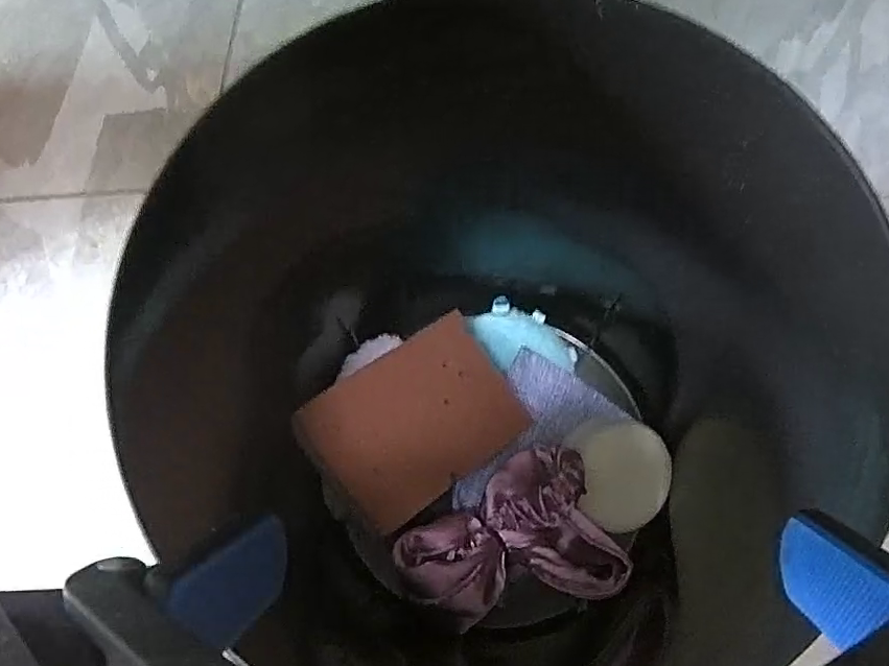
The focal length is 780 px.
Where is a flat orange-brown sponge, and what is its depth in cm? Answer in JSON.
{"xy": [410, 432], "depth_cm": 36.7}
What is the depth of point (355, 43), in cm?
22.4
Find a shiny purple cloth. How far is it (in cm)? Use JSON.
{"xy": [509, 548], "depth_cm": 38.8}
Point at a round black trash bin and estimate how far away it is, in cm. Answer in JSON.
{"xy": [509, 129], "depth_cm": 28.5}
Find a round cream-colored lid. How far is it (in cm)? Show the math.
Position in the image: (625, 475)
Endpoints: (607, 421), (639, 529)
Span in the image = sqrt((639 - 607)^2 + (529 - 421)^2) = 113 px
Actual span: about 6.1 cm
Depth = focal length * actual span / span in the image = 780 * 6.1 / 113 = 42.1 cm
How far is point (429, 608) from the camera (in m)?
0.372
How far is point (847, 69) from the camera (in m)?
0.571
